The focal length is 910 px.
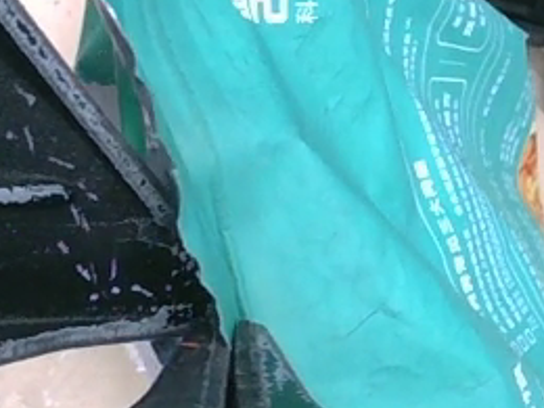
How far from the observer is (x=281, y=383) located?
11.7 cm

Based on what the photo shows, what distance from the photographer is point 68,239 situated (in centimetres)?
13.5

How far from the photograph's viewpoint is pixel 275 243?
0.506ft

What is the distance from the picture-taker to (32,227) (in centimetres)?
13.0

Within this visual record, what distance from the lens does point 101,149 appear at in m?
0.13

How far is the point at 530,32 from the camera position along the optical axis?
0.45 meters

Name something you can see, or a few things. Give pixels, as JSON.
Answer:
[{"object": "pouch", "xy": [340, 137]}]

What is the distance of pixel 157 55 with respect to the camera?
0.485 feet
